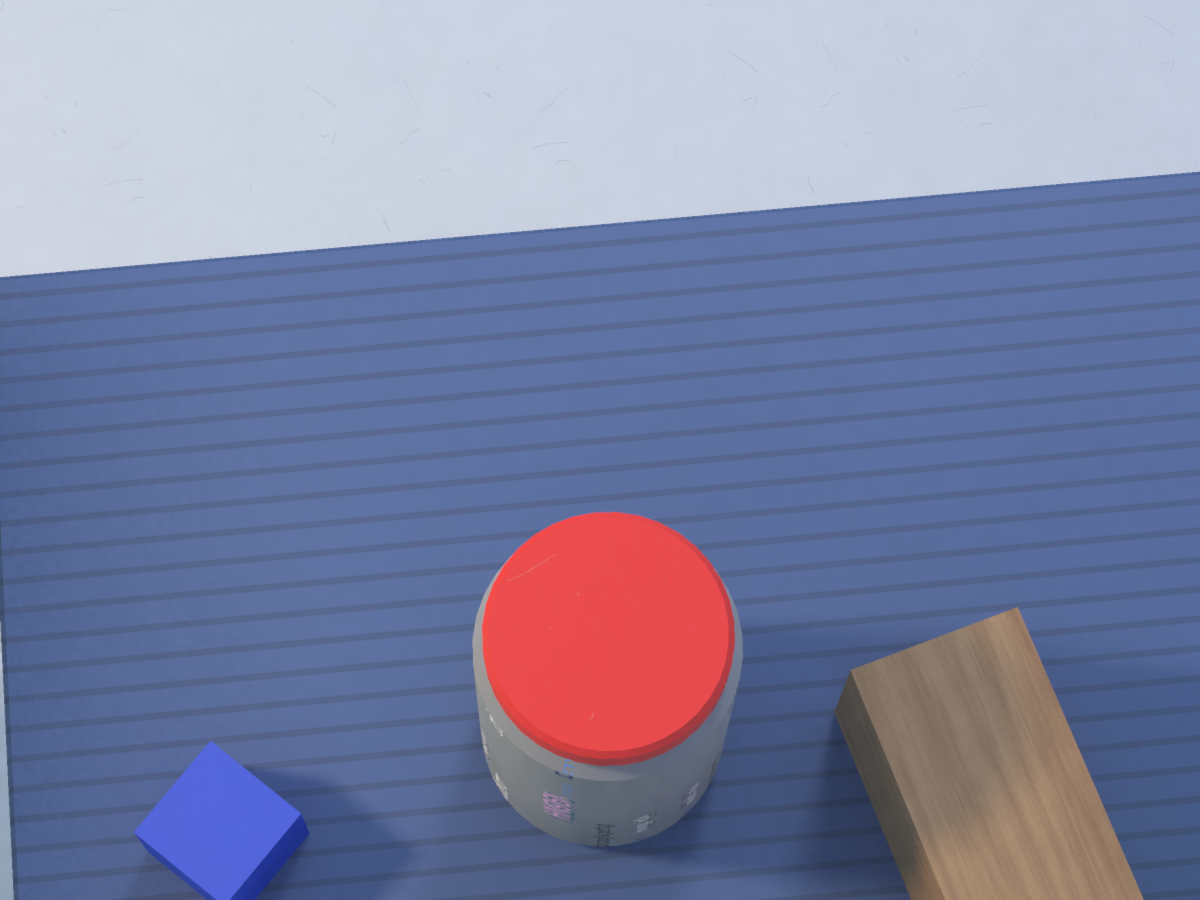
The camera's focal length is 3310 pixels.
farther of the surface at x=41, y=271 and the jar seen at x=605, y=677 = the surface at x=41, y=271
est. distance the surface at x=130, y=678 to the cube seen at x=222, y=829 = 8 centimeters
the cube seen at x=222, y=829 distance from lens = 108 centimeters
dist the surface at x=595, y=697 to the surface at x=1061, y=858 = 17 centimeters
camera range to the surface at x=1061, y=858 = 106 centimeters
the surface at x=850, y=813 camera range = 113 centimeters
